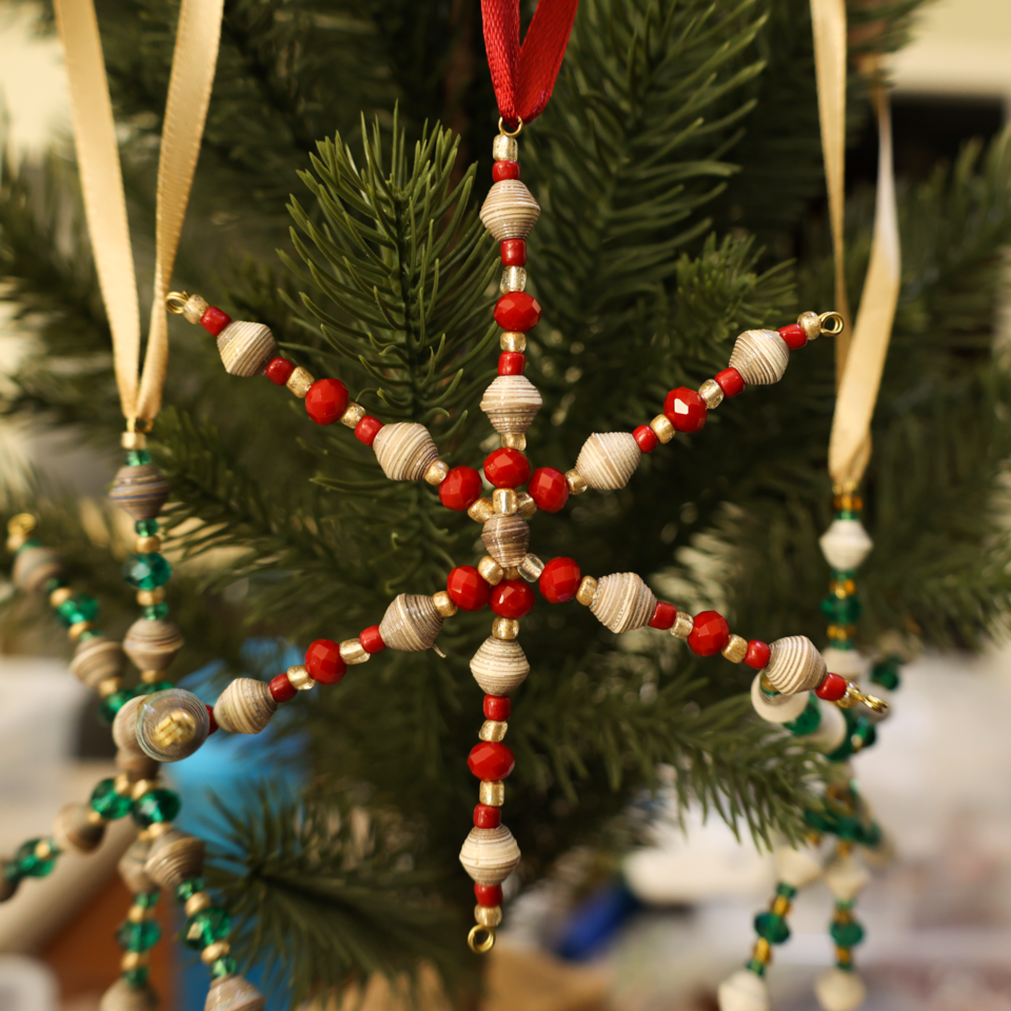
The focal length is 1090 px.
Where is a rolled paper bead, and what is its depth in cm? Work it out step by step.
Position in the image: (172, 725)
Edge pixels: (140, 747), (202, 702)
Size in pixels = sqrt((202 - 140)^2 + (747 - 702)^2) = 77 px
True size: about 1.1 cm
Distance = focal length * true size / size in pixels = 1090 * 1.1 / 77 = 15.6 cm
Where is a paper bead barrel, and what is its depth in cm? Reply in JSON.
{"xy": [411, 623], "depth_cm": 16.1}
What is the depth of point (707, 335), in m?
0.174
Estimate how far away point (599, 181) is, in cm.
18.1
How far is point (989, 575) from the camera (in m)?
0.205
